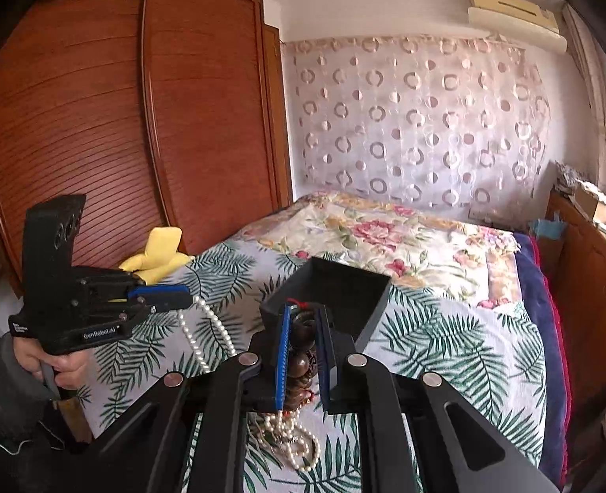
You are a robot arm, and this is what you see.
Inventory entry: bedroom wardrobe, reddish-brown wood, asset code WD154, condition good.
Which of these two is further from the camera: pixel (x=174, y=342), the floral bedspread located at (x=382, y=231)?

The floral bedspread located at (x=382, y=231)

What's the as-the-crow-flies distance from the floral bedspread located at (x=382, y=231) to pixel (x=485, y=133) (inches)?

~50.6 in

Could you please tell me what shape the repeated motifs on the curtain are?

Many of the motifs on the curtain are ring-shaped.

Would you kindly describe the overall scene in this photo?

The photo shows a bedroom with a bed covered in leaf-patterned and floral fabrics, next to large reddish-brown wooden panels. A dark open box and strings of beads are near the gripper in the foreground, while a hand holds another black device on the left. A patterned curtain hangs at the back.

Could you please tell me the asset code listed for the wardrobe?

WD154

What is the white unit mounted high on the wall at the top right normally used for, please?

Cooling or heating a room

